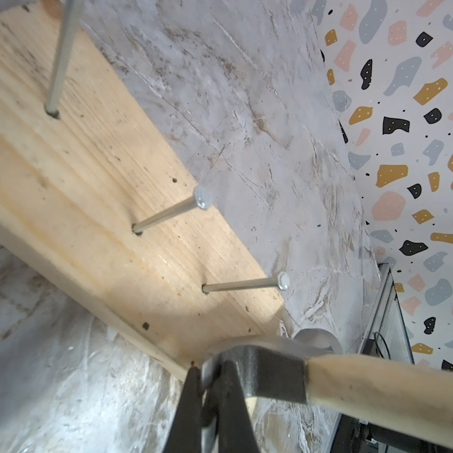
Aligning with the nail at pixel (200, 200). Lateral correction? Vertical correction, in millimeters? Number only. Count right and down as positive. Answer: 0, -63
